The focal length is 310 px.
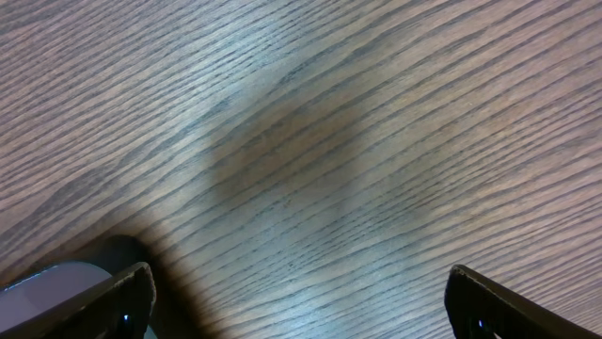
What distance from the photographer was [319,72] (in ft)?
0.565

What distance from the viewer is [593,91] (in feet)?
0.592

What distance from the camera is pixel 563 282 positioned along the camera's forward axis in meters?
0.211

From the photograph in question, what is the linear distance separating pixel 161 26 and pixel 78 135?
79mm

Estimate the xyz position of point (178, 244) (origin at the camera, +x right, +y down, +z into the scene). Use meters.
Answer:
(-0.077, 0.048, 0.194)

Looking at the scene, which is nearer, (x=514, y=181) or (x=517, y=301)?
(x=517, y=301)

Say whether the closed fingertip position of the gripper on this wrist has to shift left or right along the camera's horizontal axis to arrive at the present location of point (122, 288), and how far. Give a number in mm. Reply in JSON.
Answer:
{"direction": "left", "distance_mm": 46}

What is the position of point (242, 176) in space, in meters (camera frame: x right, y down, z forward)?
(-0.034, 0.005, 0.185)

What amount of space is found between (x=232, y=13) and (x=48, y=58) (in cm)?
10.4

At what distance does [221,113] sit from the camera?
17.6cm

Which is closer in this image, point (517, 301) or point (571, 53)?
point (517, 301)

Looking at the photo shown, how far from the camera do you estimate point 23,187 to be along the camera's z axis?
0.182m

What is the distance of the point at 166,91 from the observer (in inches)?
6.76

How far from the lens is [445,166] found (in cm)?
18.8

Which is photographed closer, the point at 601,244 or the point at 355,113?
the point at 355,113

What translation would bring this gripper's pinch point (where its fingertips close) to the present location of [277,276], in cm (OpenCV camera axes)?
(-1.3, 3.7, 10.7)

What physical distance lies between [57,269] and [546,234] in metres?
0.319

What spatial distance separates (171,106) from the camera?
0.174m

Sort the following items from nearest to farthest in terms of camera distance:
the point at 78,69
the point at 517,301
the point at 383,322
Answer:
the point at 517,301 < the point at 78,69 < the point at 383,322

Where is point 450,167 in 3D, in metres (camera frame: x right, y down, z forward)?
(0.094, -0.001, 0.188)

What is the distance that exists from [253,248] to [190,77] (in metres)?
0.110

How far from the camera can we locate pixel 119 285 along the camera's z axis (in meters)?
0.079

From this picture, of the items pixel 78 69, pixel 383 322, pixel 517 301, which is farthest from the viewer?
pixel 383 322

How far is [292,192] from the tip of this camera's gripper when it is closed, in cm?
9.6

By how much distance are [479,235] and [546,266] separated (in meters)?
0.056

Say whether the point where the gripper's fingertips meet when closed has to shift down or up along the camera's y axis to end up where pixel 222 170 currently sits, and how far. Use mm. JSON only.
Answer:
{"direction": "up", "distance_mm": 33}
